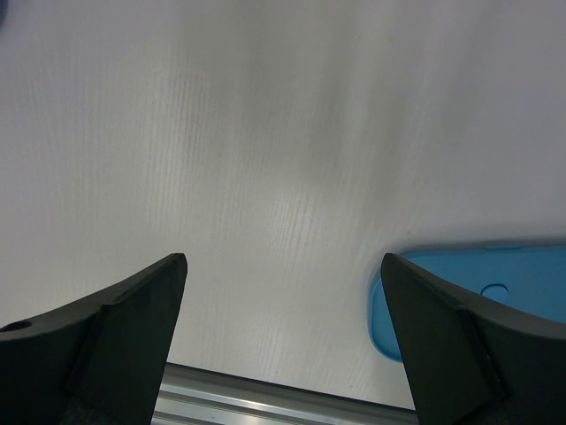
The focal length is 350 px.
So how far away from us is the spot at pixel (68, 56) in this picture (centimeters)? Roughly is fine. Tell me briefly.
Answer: The spot at pixel (68, 56) is at a depth of 22 centimeters.
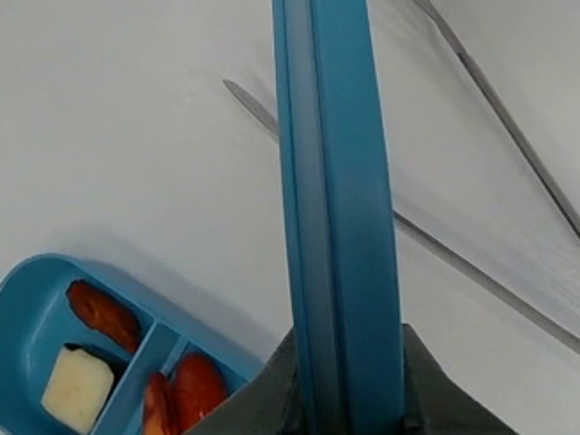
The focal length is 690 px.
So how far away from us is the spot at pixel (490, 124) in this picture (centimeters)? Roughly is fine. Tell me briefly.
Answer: The spot at pixel (490, 124) is at a depth of 36 centimeters.
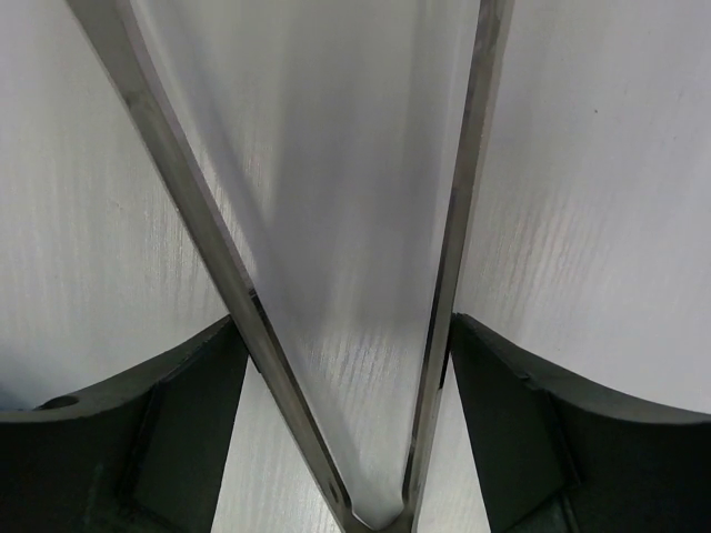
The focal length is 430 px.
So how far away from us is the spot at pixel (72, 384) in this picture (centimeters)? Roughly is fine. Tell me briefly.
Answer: The spot at pixel (72, 384) is at a depth of 16 centimeters.
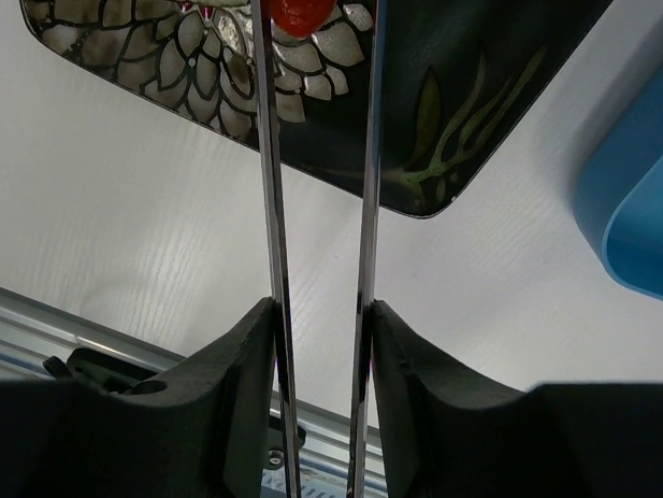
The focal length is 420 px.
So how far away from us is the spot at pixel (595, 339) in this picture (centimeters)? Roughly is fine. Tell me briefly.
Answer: The spot at pixel (595, 339) is at a depth of 27 centimeters.
